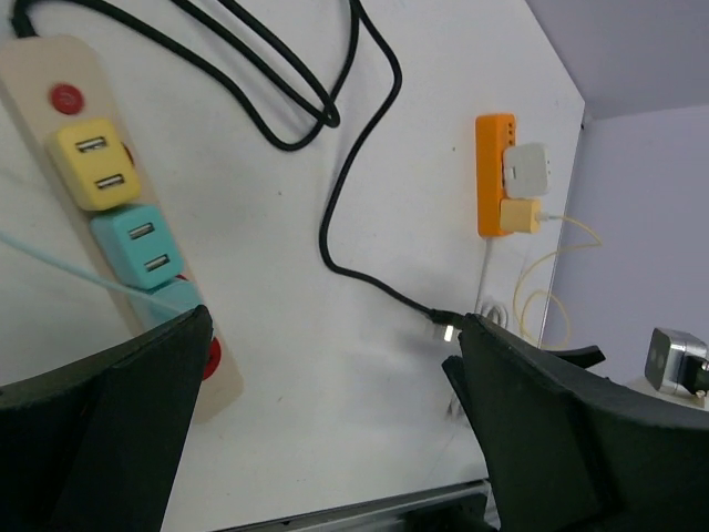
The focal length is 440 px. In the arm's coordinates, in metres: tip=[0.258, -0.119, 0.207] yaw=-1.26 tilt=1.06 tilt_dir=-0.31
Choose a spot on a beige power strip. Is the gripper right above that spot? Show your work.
Beige power strip: pixel (36, 63)
Where the gripper would land: (176, 283)
Offset right in the image ~ -0.052 m
Offset up in the image ~ 0.112 m
Image right, in the arm's axes = (cos(yaw), sin(yaw)) = (cos(-1.26), sin(-1.26)) = (0.306, -0.952)
Image up, in the arm's axes = (-sin(yaw), cos(yaw)) = (0.952, 0.306)
Move = offset right * image right + offset up * image up = -0.052 * (0.306, -0.952) + 0.112 * (0.952, 0.306) = (0.091, 0.084) m
Goal = tip + move = (0.258, -0.119) + (0.091, 0.084) = (0.349, -0.035) m
Distance to move = sqrt(0.091**2 + 0.084**2) = 0.124 m
Lined up (within 0.02 m)? 0.124 >= 0.02, so no
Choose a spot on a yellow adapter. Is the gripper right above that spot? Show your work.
Yellow adapter: pixel (86, 150)
Where the gripper would land: (176, 283)
Offset right in the image ~ -0.043 m
Offset up in the image ~ 0.065 m
Image right, in the arm's axes = (cos(yaw), sin(yaw)) = (cos(-1.26), sin(-1.26)) = (0.306, -0.952)
Image up, in the arm's axes = (-sin(yaw), cos(yaw)) = (0.952, 0.306)
Move = offset right * image right + offset up * image up = -0.043 * (0.306, -0.952) + 0.065 * (0.952, 0.306) = (0.049, 0.061) m
Goal = tip + move = (0.258, -0.119) + (0.049, 0.061) = (0.307, -0.058) m
Distance to move = sqrt(0.049**2 + 0.061**2) = 0.078 m
Lined up (within 0.02 m)? 0.078 >= 0.02, so no
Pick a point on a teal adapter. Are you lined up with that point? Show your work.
Teal adapter: pixel (134, 237)
Where the gripper would land: (176, 283)
Offset right in the image ~ -0.023 m
Offset up in the image ~ 0.025 m
Image right, in the arm's axes = (cos(yaw), sin(yaw)) = (cos(-1.26), sin(-1.26)) = (0.306, -0.952)
Image up, in the arm's axes = (-sin(yaw), cos(yaw)) = (0.952, 0.306)
Move = offset right * image right + offset up * image up = -0.023 * (0.306, -0.952) + 0.025 * (0.952, 0.306) = (0.017, 0.030) m
Goal = tip + move = (0.258, -0.119) + (0.017, 0.030) = (0.275, -0.089) m
Distance to move = sqrt(0.017**2 + 0.030**2) = 0.034 m
Lined up (within 0.02 m)? 0.034 >= 0.02, so no
